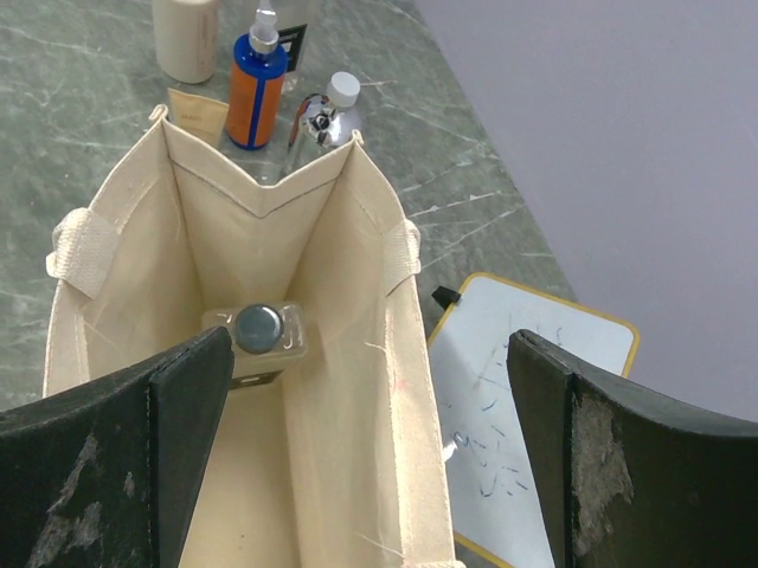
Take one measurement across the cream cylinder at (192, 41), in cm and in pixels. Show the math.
Physical span ≈ 7.0 cm
Edges: (155, 41), (217, 41)
Apparent span = 217 − 155 = 62 px
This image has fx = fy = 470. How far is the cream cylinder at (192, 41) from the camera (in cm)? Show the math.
Depth = focal length × physical span ÷ apparent span = 470 × 7.0 ÷ 62 = 53.1 cm
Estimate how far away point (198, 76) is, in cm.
58.4
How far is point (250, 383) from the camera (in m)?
0.438
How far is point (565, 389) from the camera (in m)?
0.105
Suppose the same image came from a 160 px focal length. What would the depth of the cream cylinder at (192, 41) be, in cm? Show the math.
Depth = focal length × physical span ÷ apparent span = 160 × 7.0 ÷ 62 = 18.1 cm
